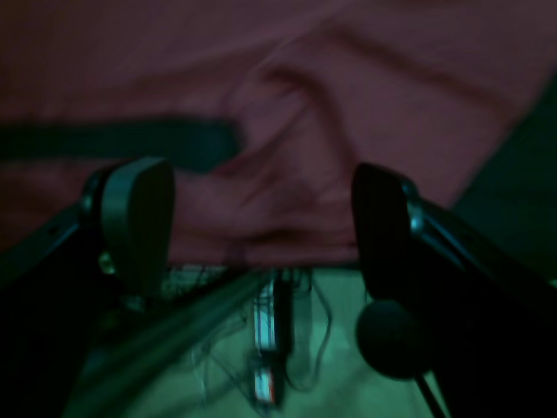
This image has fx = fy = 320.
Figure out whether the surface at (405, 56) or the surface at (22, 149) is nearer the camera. the surface at (405, 56)
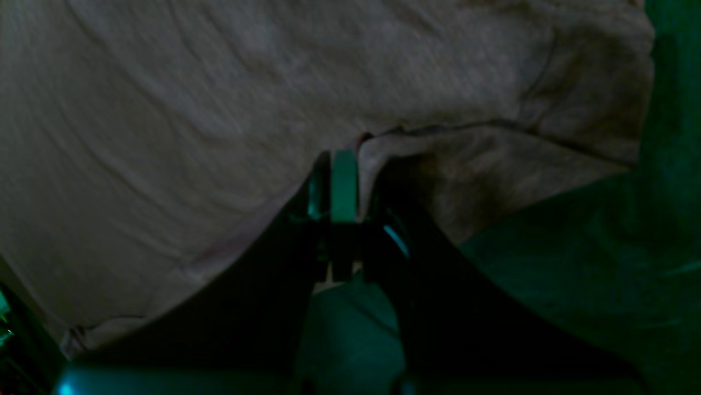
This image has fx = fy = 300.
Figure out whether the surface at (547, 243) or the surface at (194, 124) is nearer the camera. the surface at (547, 243)
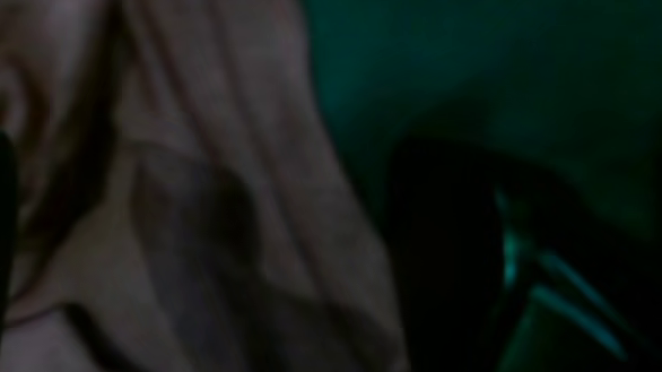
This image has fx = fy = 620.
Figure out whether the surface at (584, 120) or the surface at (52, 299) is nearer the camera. the surface at (584, 120)
